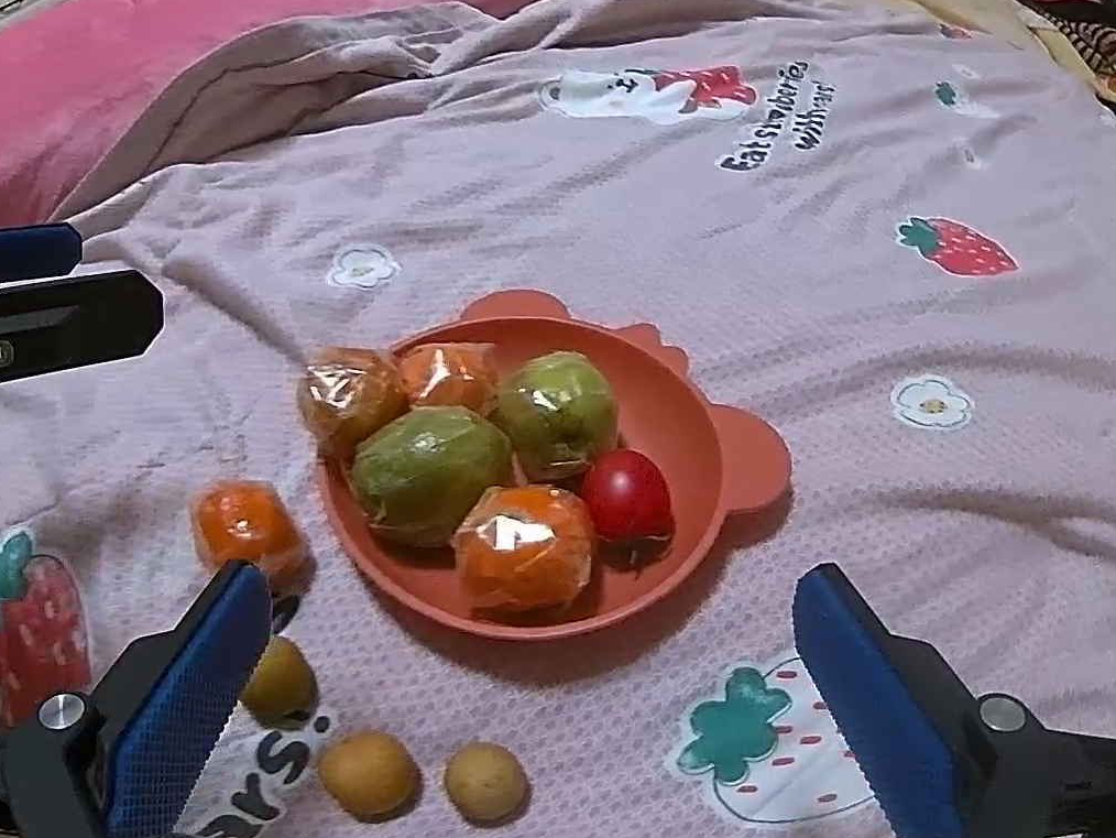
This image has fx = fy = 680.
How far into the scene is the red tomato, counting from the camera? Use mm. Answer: 210
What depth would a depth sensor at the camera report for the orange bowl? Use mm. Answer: 216
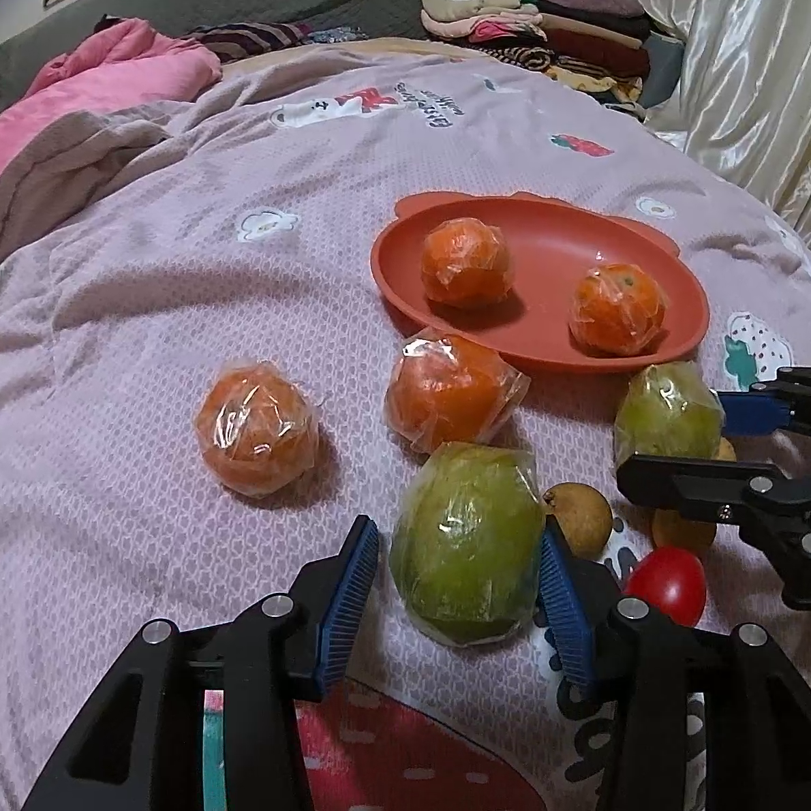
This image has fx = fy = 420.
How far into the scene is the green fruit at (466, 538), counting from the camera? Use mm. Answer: 95
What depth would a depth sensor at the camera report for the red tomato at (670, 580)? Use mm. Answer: 111
